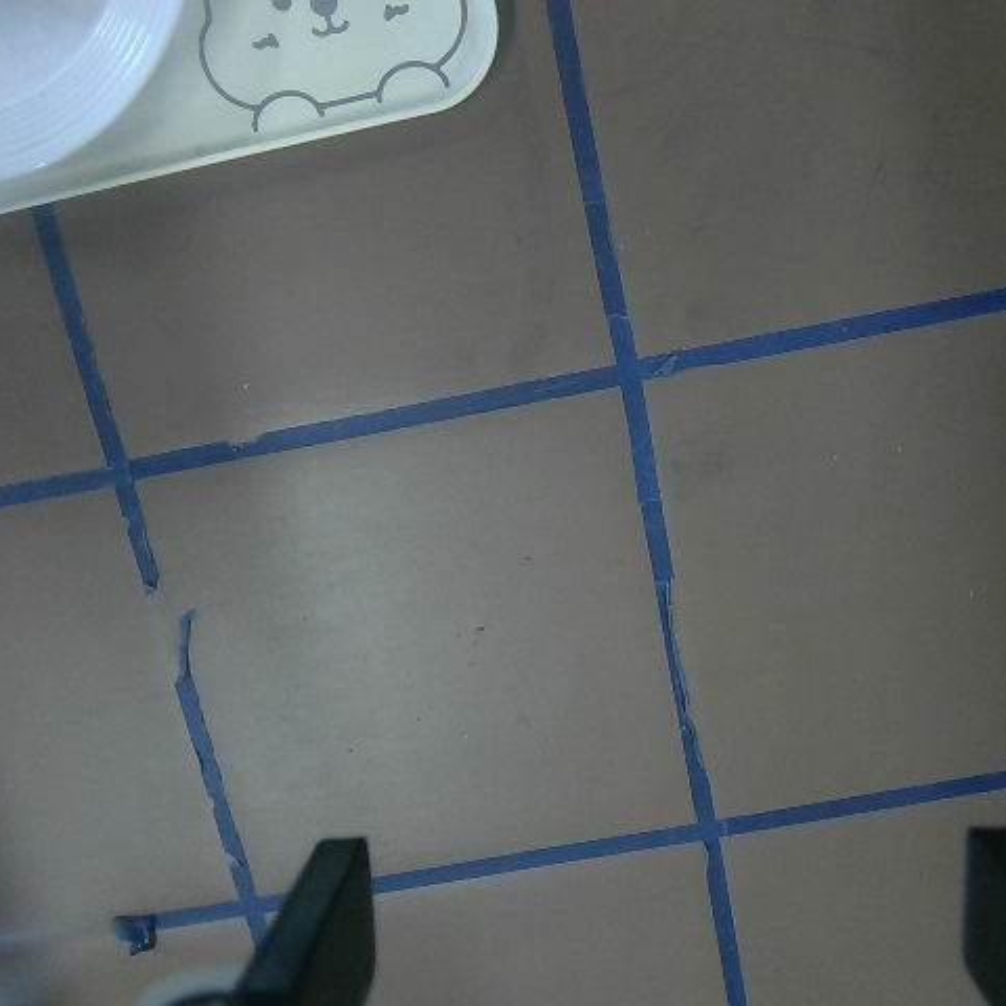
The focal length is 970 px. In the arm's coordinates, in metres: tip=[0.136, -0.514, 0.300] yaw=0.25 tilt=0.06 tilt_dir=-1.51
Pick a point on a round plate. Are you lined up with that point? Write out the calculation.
Round plate: at (19, 82)
Where the gripper would land: (622, 512)
Offset right in the picture ≈ -0.257 m
Offset up in the picture ≈ 0.197 m
Picture right, in the arm's axes = (cos(yaw), sin(yaw)) = (cos(0.25), sin(0.25)) = (0.969, 0.247)
Picture up, in the arm's axes = (-sin(yaw), cos(yaw)) = (-0.247, 0.969)
Move = offset right × picture right + offset up × picture up = -0.257 × (0.969, 0.247) + 0.197 × (-0.247, 0.969) = (-0.298, 0.127) m
New position = tip + move = (0.136, -0.514) + (-0.298, 0.127) = (-0.162, -0.387) m
Distance to move = √((-0.298)² + 0.127²) = 0.324 m
Lined up (within 0.02 m)? 0.324 ≥ 0.02, so no
